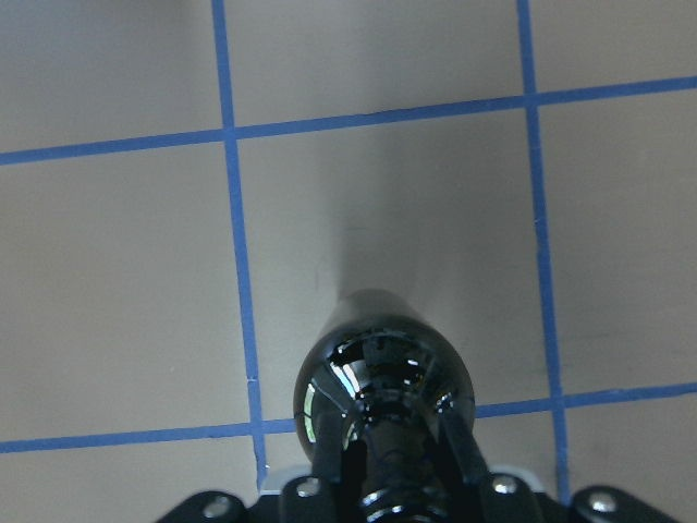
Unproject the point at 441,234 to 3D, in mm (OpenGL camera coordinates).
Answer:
(71, 21, -403)

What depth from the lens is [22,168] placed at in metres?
0.412

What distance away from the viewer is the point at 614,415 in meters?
0.402

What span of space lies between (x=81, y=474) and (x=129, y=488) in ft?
0.138

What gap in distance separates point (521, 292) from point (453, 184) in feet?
0.333

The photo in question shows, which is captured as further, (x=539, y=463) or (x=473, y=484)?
(x=539, y=463)

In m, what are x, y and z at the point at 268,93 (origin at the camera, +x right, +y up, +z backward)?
(-0.068, 0.134, -0.404)

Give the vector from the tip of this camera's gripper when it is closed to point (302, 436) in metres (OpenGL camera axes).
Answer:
(-0.032, -0.012, -0.041)

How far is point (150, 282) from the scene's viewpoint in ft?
1.351

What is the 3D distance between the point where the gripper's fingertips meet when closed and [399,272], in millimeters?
251

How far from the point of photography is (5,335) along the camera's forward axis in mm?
417

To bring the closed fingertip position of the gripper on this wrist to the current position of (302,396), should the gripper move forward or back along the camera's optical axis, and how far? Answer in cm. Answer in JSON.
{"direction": "forward", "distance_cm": 4.2}

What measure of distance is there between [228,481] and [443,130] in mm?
335

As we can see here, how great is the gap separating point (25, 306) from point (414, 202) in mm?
331

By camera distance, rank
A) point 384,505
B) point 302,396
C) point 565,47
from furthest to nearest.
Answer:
point 565,47
point 302,396
point 384,505

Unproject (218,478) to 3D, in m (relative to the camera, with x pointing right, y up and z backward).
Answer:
(-0.111, -0.180, -0.414)

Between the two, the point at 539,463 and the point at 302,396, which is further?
the point at 539,463

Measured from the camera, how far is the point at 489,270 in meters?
0.403

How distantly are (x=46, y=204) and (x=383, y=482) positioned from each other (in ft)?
1.322

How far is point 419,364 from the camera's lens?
188 mm

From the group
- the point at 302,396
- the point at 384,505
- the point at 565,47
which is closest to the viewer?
the point at 384,505

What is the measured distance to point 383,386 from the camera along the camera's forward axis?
0.176 meters

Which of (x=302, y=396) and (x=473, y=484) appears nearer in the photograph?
(x=473, y=484)

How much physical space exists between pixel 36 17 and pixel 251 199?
231mm

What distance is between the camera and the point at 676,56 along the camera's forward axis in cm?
39.4

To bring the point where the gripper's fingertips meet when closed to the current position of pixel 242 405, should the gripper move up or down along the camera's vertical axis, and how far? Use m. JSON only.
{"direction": "down", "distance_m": 0.060}

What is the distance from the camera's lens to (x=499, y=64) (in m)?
0.398
